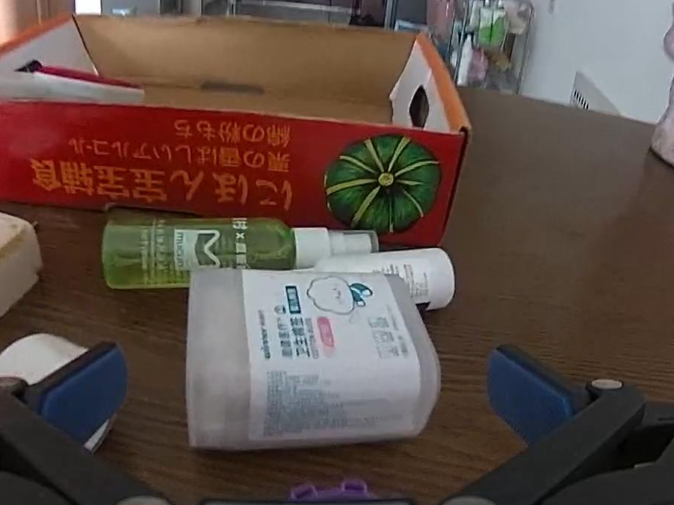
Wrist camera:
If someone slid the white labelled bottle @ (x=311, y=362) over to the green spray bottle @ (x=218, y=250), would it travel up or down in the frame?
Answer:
Up.
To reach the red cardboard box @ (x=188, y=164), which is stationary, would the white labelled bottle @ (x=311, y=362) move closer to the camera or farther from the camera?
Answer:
Farther.
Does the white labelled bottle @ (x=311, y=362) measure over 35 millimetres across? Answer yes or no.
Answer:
Yes.
